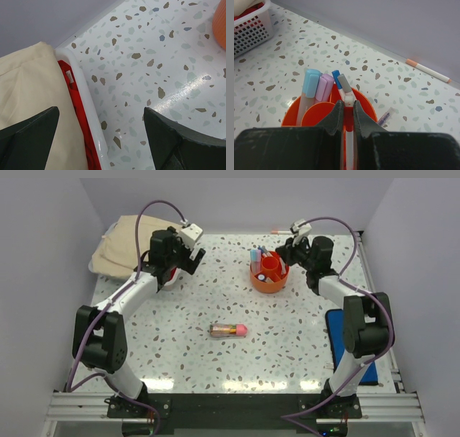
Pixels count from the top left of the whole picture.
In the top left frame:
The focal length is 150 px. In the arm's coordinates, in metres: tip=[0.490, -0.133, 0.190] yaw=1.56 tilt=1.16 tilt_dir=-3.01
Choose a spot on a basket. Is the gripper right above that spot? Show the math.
Basket: pixel (88, 107)
Where the gripper would land: (130, 120)
Error right in the image ≈ -0.047 m
Error up in the image ≈ 0.014 m
Image right, in the arm's axes = (cos(yaw), sin(yaw)) = (cos(1.56), sin(1.56)) = (0.011, 1.000)
Image up, in the arm's axes = (-sin(yaw), cos(yaw)) = (-1.000, 0.011)
Move = error right × image right + error up × image up = -0.047 × (0.011, 1.000) + 0.014 × (-1.000, 0.011) = (-0.015, -0.047) m
New position = tip + move = (0.490, -0.133) + (-0.015, -0.047) = (0.475, -0.180) m
Length of the move = √((-0.015)² + (-0.047)²) = 0.049 m
Lined up (within 0.02 m)? 0.049 ≥ 0.02, so no
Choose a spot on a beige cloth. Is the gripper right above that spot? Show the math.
Beige cloth: pixel (20, 88)
Where the gripper would land: (130, 120)
Error right in the image ≈ -0.142 m
Error up in the image ≈ 0.041 m
Image right, in the arm's axes = (cos(yaw), sin(yaw)) = (cos(1.56), sin(1.56)) = (0.011, 1.000)
Image up, in the arm's axes = (-sin(yaw), cos(yaw)) = (-1.000, 0.011)
Move = error right × image right + error up × image up = -0.142 × (0.011, 1.000) + 0.041 × (-1.000, 0.011) = (-0.043, -0.142) m
New position = tip + move = (0.490, -0.133) + (-0.043, -0.142) = (0.447, -0.275) m
Length of the move = √((-0.043)² + (-0.142)²) = 0.148 m
Lined up (within 0.02 m)? 0.148 ≥ 0.02, so no
